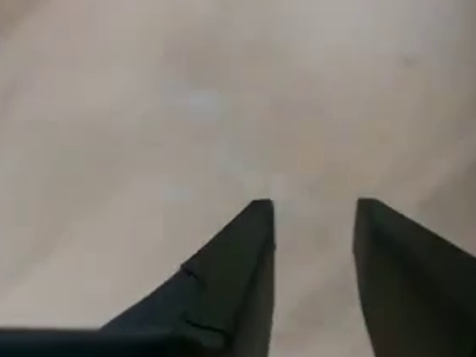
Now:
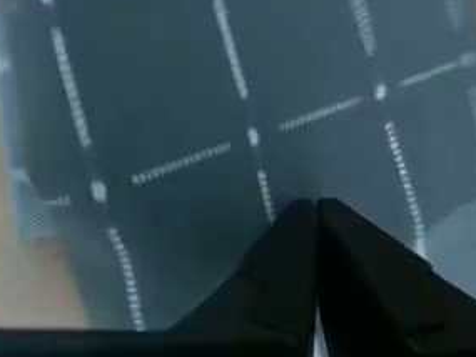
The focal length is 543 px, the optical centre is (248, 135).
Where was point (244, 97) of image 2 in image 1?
out of view
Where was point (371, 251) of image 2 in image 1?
on the gripper
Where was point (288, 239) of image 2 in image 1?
on the gripper
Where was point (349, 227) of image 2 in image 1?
on the gripper
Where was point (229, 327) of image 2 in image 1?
on the gripper
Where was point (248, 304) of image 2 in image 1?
on the gripper
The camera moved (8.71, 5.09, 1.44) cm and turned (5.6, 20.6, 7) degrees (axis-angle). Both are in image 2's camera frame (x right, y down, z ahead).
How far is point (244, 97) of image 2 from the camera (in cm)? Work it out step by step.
Match in image 1: out of view, so can't triangulate
Depth by eye: about 13.2 cm
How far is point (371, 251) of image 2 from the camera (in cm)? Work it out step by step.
Match in image 1: it moves with the camera, so can't triangulate
Depth by eye: about 7.9 cm
